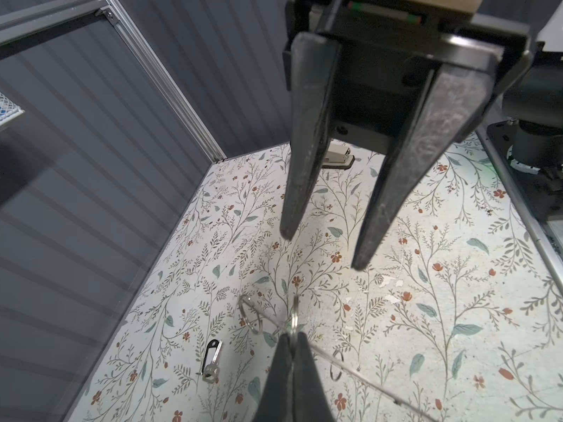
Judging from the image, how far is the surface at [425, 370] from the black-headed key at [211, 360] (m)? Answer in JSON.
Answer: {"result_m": 0.293}
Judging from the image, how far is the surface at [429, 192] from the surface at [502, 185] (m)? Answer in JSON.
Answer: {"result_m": 0.095}
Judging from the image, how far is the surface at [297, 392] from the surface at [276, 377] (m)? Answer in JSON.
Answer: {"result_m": 0.008}
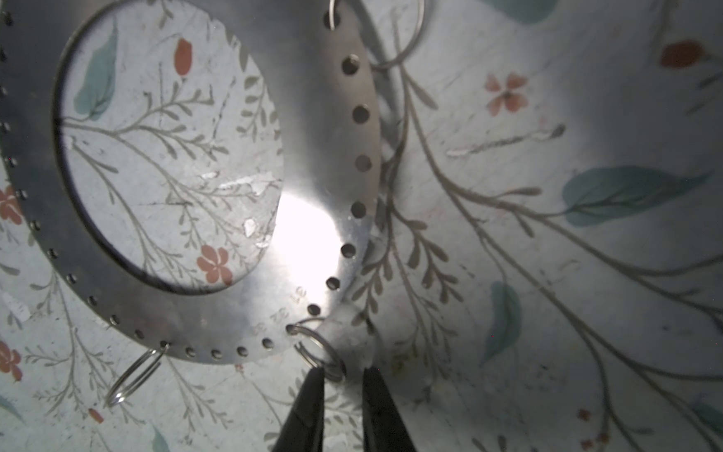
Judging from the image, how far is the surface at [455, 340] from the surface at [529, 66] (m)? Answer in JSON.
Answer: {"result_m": 0.076}
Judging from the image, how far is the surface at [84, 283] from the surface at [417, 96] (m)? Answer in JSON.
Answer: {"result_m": 0.137}
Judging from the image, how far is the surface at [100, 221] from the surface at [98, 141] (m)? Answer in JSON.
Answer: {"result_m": 0.027}
